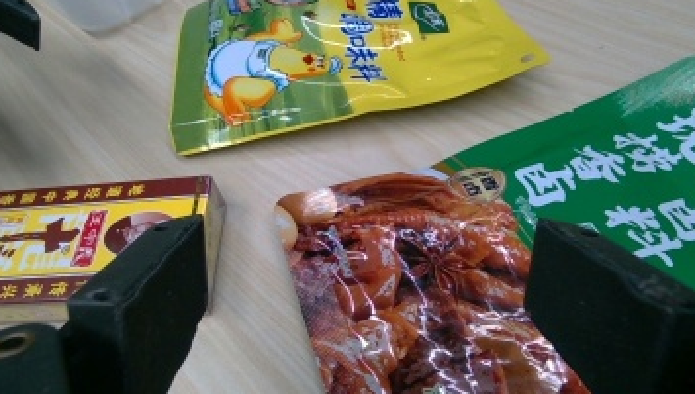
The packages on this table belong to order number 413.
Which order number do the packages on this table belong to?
They belong to order number 413.
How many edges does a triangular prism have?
Nine edges
Estimate the real-world distance between the box at (57, 240) and the red-and-green pouch at (439, 302). Give it in inches. Round it.
around 6 inches
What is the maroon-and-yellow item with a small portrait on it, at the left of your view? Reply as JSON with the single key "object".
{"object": "box"}
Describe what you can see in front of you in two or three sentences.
Several packaged food products with Chinese writing lie on a light wood-look surface. There is a yellow pouch with a cartoon chicken at the top, a green pouch with a picture of glossy braised food at the lower right, and a maroon-and-yellow box at the left. My dark gripper fingers show at the lower left and right.
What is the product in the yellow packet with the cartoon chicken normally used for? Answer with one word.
Seasoning
